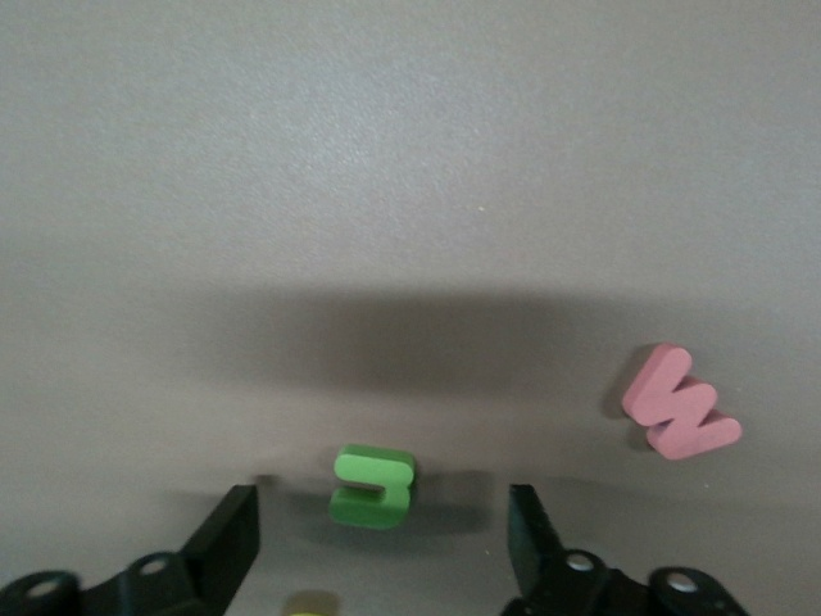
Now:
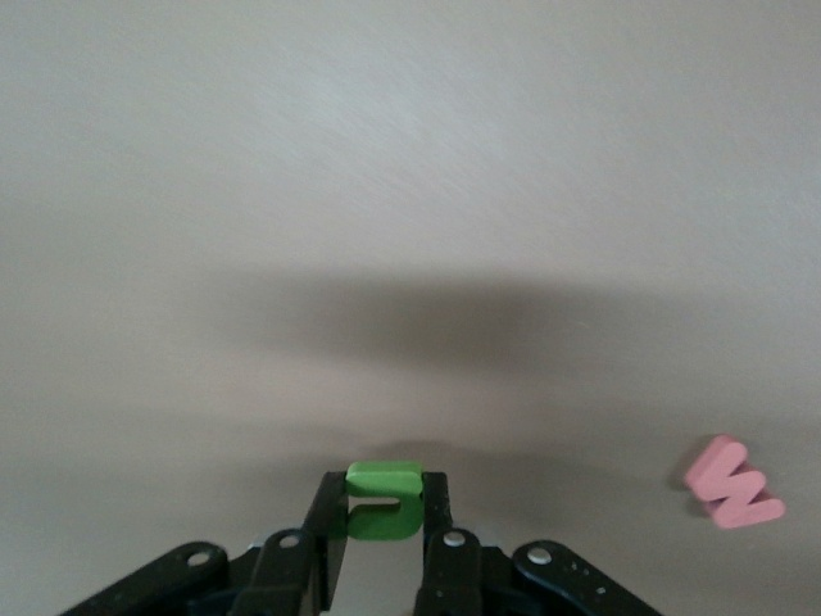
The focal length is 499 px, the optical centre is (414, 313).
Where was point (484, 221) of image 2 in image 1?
[343, 83]
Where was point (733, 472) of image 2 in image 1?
[676, 387]
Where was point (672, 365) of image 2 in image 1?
[594, 257]
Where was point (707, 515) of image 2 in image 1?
[650, 445]
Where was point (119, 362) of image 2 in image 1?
out of view
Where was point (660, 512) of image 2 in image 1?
[594, 448]
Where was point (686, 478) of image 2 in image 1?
[624, 401]
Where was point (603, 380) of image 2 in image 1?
[510, 282]
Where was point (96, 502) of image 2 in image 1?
out of view
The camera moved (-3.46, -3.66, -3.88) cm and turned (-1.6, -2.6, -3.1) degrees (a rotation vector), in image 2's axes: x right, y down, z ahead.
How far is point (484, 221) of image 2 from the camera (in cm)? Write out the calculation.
In image 1: (343, 83)
Lens distortion: small
Without the rotation = (343, 83) rotated by (1.6, 2.6, 3.1) degrees = (378, 64)
Shift in y = 64 − 221 = -157 px
Pixels from centre = 64 − 313 = -249 px
Depth = (focal length × move down − pixels from centre × move ahead) / shift = (499 × (-3.66) − (-249) × (-3.88)) / (-157) = (-1826.34 − 966.12) / (-157) = -2792.46 / (-157) = 17.8 cm
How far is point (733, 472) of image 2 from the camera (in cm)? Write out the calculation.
In image 1: (676, 387)
Lens distortion: small
Without the rotation = (676, 387) rotated by (1.6, 2.6, 3.1) degrees = (700, 389)
Shift in y = 389 − 472 = -83 px
Pixels from centre = 389 − 313 = 76 px
Depth = (focal length × move down − pixels from centre × move ahead) / shift = (499 × (-3.66) − 76 × (-3.88)) / (-83) = (-1826.34 − (-294.88)) / (-83) = -1531.46 / (-83) = 18.5 cm
